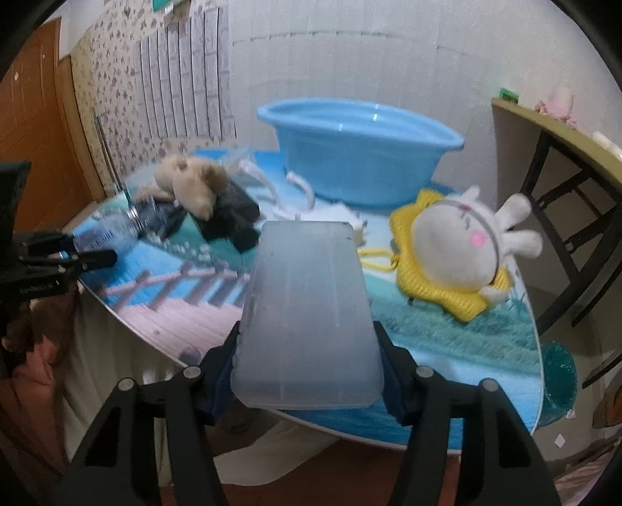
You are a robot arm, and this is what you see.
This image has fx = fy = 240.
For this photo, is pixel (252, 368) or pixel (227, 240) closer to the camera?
pixel (252, 368)
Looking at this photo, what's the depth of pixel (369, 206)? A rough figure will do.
261mm
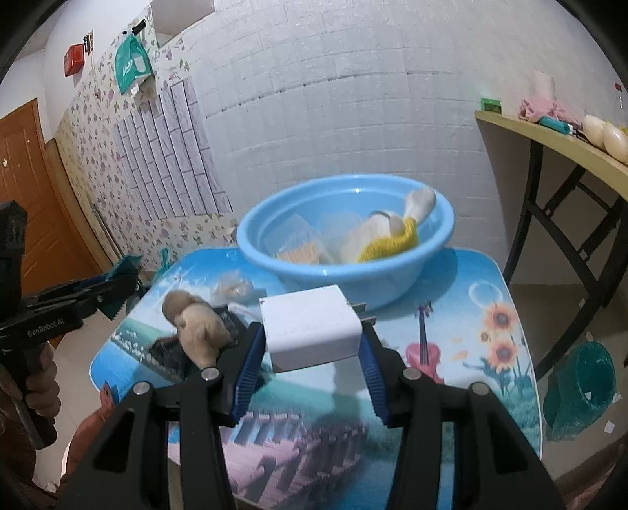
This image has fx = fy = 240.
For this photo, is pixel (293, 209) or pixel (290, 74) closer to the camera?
pixel (293, 209)
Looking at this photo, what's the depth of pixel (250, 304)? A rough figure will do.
316mm
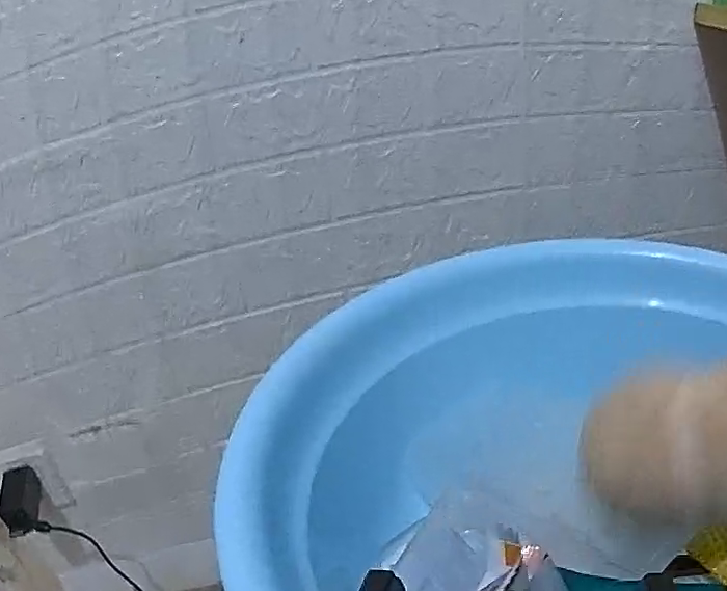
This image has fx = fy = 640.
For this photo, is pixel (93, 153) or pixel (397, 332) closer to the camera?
pixel (397, 332)
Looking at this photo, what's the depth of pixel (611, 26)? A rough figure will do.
577mm
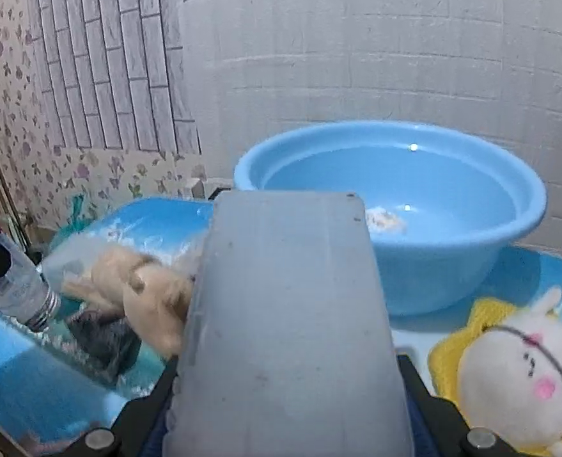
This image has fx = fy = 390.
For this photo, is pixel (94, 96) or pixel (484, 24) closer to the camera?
pixel (484, 24)
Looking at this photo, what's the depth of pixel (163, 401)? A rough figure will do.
87mm
